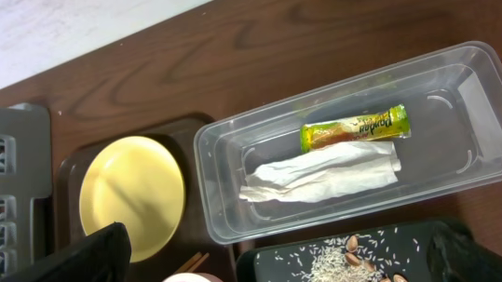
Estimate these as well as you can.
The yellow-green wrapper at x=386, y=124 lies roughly 305 millimetres from the fingertips.
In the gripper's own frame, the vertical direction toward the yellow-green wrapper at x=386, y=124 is down.
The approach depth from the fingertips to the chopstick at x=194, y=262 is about 239 millimetres.
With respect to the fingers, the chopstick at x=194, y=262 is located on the left.
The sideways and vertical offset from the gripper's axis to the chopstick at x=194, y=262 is 115 millimetres left and 260 millimetres down.
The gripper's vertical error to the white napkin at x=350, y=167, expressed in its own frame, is 107 millimetres down.
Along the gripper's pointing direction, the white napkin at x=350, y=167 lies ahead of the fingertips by 241 millimetres.
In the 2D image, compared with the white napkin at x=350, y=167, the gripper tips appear lower.
